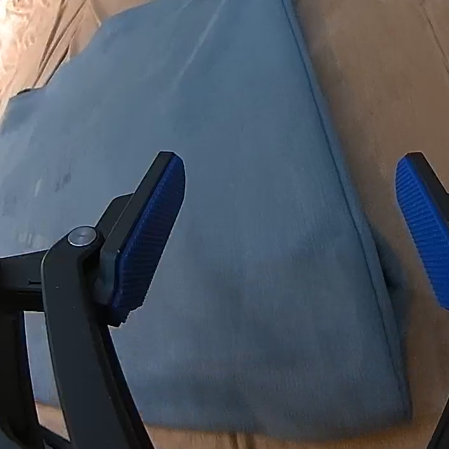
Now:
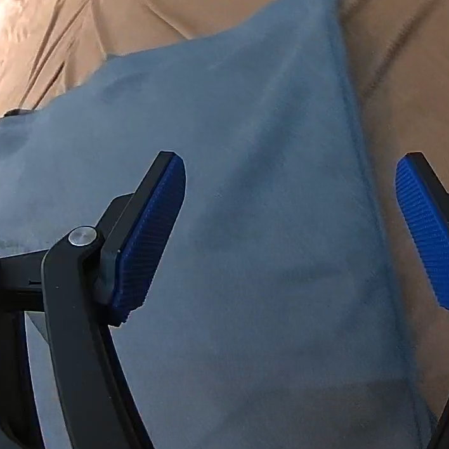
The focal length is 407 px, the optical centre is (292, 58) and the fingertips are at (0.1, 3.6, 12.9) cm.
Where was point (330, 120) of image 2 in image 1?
[271, 18]
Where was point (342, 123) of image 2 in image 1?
[281, 19]
